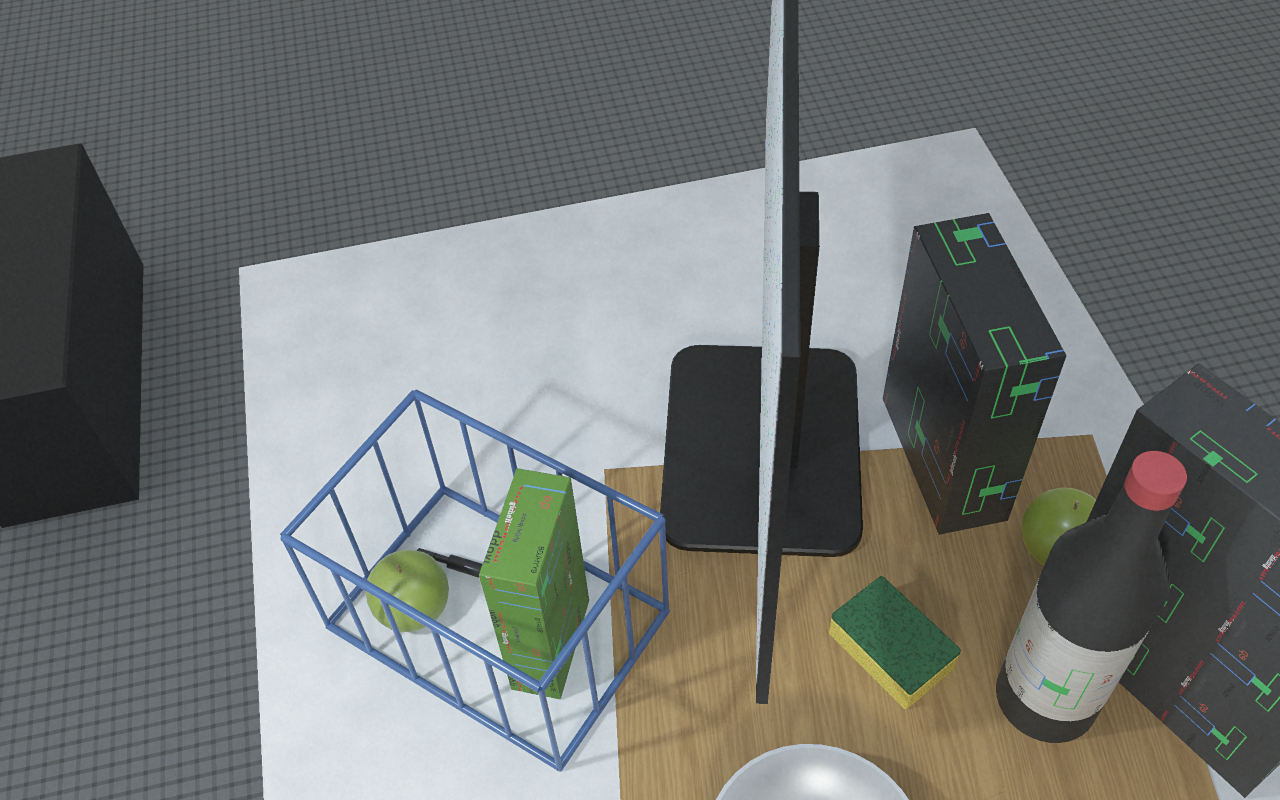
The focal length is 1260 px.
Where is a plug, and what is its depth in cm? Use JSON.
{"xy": [456, 563], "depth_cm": 103.8}
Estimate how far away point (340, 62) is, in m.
2.563
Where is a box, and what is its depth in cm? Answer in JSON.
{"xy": [969, 371], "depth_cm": 90.6}
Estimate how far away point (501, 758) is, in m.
0.947
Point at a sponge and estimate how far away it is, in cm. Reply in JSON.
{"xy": [894, 641], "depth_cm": 95.6}
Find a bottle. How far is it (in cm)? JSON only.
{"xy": [1091, 608], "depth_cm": 78.9}
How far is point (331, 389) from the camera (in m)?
1.173
